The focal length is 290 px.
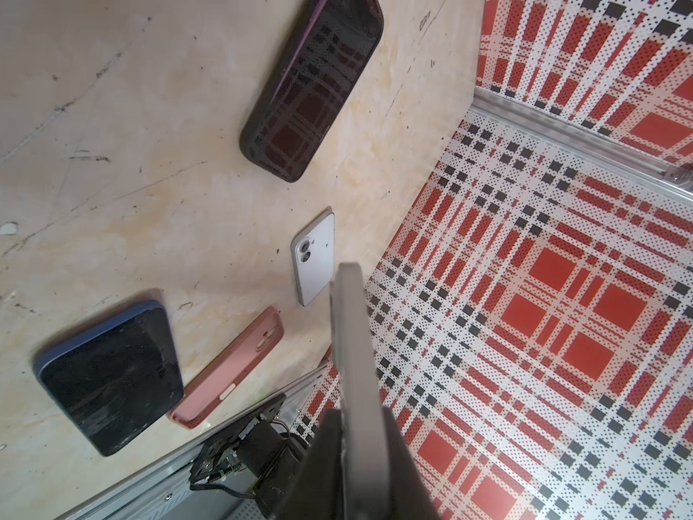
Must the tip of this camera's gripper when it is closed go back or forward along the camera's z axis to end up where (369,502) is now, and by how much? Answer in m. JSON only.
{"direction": "back", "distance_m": 0.036}

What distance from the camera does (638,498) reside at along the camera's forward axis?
554 millimetres

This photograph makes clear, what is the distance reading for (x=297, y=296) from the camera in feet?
1.396

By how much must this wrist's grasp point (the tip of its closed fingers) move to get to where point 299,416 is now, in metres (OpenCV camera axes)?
(-0.128, 0.347, 0.711)

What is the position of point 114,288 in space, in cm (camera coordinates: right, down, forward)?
(-14.7, 1.7, 19.2)

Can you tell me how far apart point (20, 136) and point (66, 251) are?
0.057 m

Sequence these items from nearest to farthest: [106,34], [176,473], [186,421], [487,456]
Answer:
1. [106,34]
2. [186,421]
3. [176,473]
4. [487,456]

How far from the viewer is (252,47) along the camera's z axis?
18.2cm

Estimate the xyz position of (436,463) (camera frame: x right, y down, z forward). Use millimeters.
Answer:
(214, 447, 686)

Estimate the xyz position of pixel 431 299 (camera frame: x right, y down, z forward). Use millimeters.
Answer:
(212, 90, 717)

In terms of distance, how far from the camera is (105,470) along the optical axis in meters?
0.275

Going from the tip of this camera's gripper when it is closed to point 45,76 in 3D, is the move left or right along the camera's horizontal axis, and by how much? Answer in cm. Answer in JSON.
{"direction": "left", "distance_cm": 12.3}

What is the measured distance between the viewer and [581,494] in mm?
586

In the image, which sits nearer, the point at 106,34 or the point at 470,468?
the point at 106,34

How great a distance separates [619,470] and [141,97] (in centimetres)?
90.2

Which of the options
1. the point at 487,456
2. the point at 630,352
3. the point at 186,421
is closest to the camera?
the point at 186,421

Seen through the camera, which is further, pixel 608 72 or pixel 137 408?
pixel 608 72

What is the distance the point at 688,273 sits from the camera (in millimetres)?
553

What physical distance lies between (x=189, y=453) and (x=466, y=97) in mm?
746

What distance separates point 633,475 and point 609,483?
45mm

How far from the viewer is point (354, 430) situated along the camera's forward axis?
0.223 ft

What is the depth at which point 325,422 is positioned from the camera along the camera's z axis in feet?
0.278

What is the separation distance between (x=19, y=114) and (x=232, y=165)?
0.350 ft

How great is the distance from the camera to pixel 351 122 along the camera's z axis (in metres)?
0.312

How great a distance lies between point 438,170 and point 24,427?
76.2 cm

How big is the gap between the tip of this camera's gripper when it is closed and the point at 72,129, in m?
0.169

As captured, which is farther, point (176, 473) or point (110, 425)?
point (176, 473)
